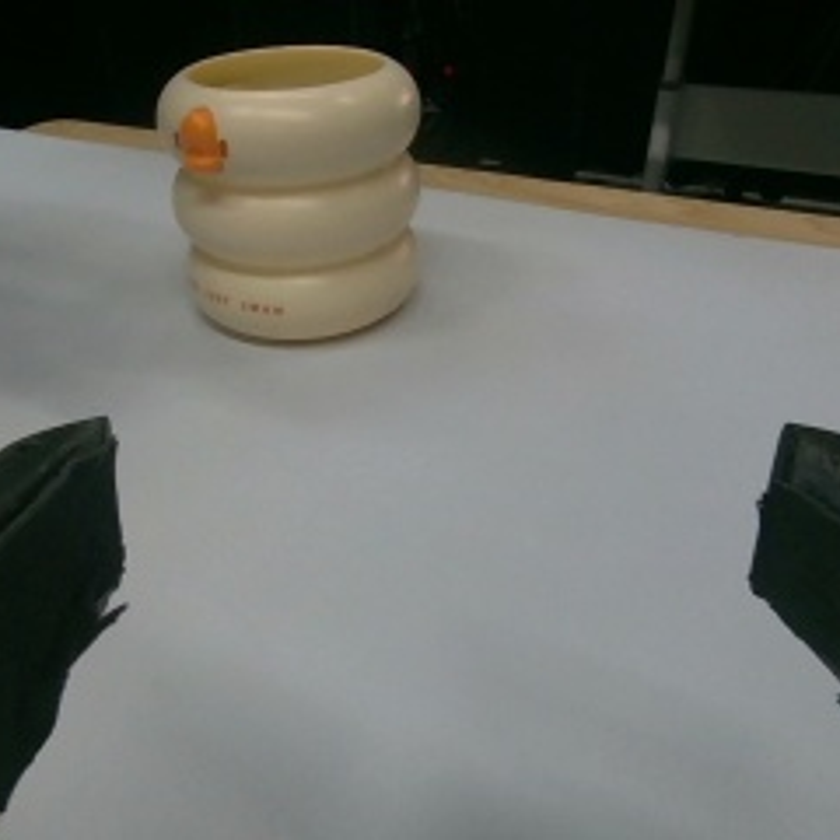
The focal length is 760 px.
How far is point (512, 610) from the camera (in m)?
0.200
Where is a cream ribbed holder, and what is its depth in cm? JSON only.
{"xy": [285, 120], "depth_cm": 26.0}
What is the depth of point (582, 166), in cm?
171.9
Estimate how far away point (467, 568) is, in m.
0.213
